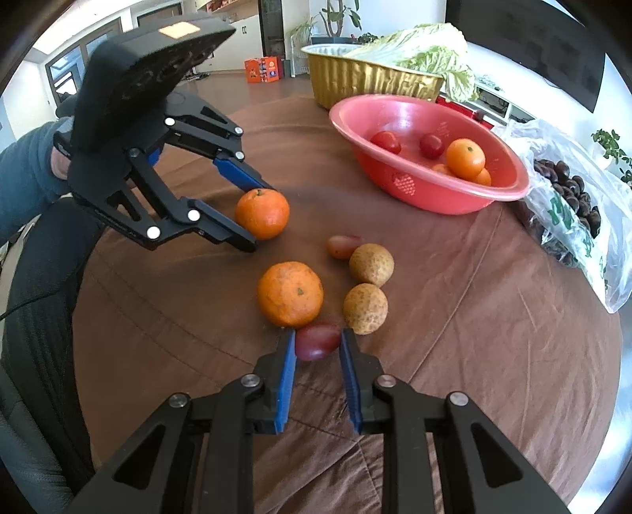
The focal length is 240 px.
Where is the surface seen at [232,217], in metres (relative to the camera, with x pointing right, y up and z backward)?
(-0.069, 0.047, -0.188)

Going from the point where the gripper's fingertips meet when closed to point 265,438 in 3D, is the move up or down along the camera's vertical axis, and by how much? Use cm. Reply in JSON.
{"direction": "down", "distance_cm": 4.8}

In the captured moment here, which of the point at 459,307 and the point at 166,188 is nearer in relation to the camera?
the point at 166,188

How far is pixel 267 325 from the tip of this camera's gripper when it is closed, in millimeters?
32

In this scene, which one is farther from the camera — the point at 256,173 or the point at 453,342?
the point at 256,173

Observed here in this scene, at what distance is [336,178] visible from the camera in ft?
0.69

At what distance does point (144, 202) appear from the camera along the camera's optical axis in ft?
0.71

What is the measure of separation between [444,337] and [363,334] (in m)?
0.05

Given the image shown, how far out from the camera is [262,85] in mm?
2025

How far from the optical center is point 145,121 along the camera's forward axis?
0.10m

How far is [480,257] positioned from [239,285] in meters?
0.18

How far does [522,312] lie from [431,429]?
0.14m

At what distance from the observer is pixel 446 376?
0.387 ft

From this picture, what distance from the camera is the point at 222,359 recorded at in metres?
0.13

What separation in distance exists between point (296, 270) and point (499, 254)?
0.566 feet

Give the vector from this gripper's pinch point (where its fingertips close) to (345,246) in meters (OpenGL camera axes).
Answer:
(0.017, 0.054, -0.024)

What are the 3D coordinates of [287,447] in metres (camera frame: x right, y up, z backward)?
(-0.015, -0.088, -0.100)

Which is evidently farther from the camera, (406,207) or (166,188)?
(406,207)

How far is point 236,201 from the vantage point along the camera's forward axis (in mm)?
198

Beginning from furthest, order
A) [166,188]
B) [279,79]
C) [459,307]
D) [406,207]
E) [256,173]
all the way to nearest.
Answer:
[279,79] > [406,207] > [256,173] > [459,307] > [166,188]

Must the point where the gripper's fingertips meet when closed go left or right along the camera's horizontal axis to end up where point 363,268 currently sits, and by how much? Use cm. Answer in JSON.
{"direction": "right", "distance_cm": 2.6}

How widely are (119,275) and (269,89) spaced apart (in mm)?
2537

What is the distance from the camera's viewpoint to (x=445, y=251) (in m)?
0.17

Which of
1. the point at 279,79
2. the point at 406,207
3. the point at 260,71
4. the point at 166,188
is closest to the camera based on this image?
the point at 166,188

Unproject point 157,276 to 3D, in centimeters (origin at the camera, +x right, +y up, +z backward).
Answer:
(-12.3, -0.2, -15.8)

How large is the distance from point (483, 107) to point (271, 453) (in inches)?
85.80

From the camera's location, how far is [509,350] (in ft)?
0.40
